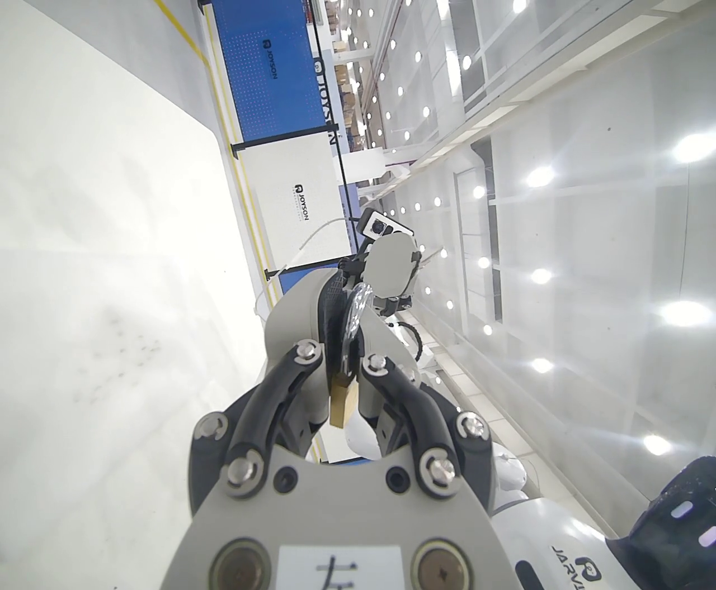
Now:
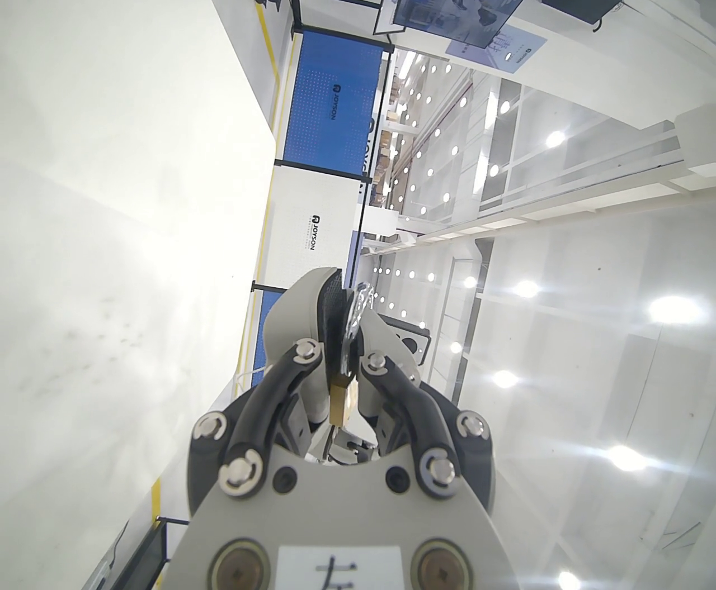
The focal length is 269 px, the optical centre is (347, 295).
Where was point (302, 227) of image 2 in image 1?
[289, 200]
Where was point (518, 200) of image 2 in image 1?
[502, 85]
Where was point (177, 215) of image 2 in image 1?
[143, 237]
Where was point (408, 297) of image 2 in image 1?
[421, 231]
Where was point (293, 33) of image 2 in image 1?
[201, 7]
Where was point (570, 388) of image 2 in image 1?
[611, 262]
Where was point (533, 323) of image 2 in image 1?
[556, 210]
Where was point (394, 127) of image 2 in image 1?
[346, 57]
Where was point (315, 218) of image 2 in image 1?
[298, 187]
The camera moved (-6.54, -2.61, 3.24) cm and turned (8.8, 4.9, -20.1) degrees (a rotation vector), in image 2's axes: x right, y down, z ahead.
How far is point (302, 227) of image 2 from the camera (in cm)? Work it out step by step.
Match in image 1: (289, 200)
Lens distortion: small
With the camera's turn undone = (289, 200) rotated by (-8.8, -4.9, 20.1) degrees = (297, 225)
Shift in x = 297 − 302 = -5 px, too small to triangulate
Depth by eye ≈ 307.2 cm
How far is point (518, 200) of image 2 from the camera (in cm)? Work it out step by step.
Match in image 1: (502, 85)
Lens distortion: too large to triangulate
Depth by eye ≈ 696.4 cm
